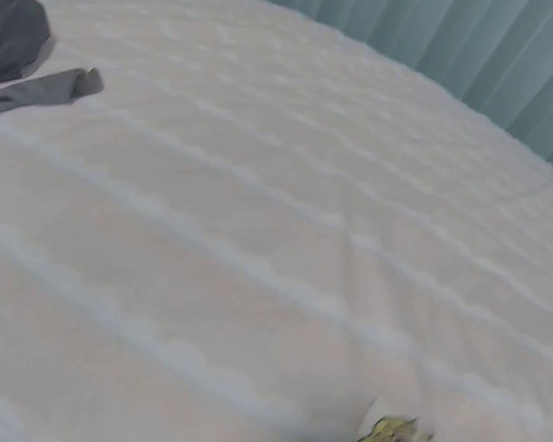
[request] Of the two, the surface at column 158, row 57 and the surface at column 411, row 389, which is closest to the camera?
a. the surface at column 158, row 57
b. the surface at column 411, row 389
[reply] b
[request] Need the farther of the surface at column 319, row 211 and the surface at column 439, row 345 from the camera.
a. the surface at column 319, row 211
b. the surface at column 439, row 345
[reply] a
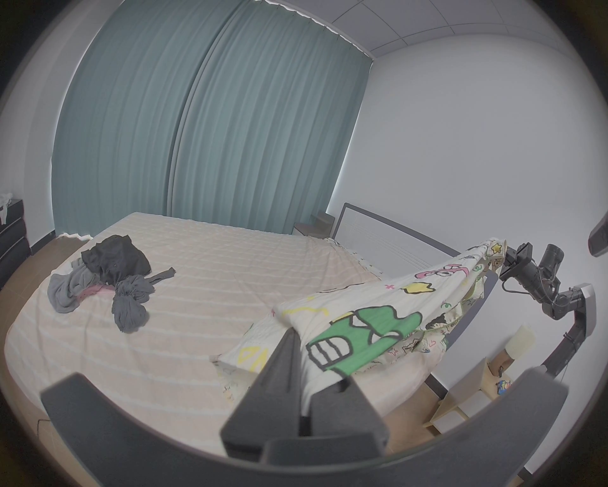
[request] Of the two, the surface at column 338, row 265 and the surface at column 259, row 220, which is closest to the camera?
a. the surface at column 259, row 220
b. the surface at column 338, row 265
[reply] b
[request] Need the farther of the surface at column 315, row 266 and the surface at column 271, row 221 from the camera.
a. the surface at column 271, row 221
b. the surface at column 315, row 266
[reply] a
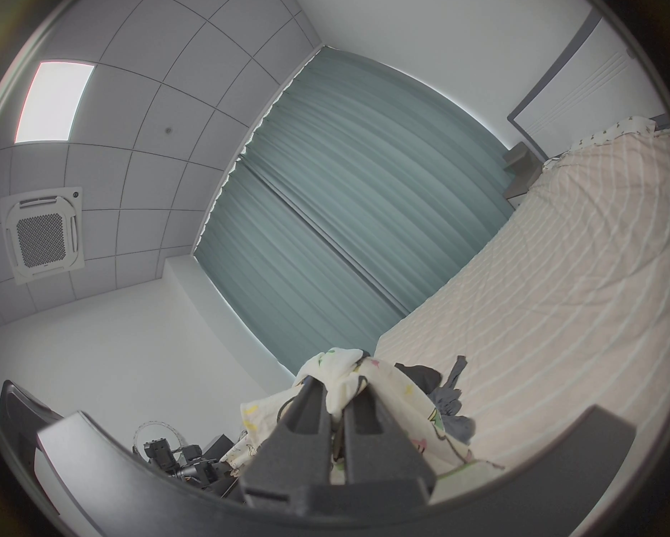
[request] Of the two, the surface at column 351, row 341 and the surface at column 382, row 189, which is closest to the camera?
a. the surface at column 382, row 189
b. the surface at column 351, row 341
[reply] a
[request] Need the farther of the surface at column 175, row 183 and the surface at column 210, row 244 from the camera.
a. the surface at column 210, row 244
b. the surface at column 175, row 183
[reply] a
